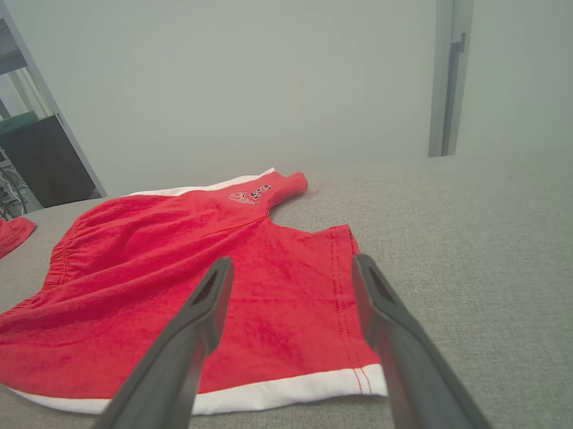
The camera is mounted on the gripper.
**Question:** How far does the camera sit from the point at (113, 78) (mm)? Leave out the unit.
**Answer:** 746

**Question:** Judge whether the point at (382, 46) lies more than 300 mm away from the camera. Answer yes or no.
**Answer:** yes

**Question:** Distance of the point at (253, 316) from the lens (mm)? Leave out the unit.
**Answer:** 214

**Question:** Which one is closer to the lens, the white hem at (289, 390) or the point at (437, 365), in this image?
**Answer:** point at (437, 365)

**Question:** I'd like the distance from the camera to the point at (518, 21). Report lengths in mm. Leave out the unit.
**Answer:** 569

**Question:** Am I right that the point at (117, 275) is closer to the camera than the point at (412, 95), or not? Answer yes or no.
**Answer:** yes

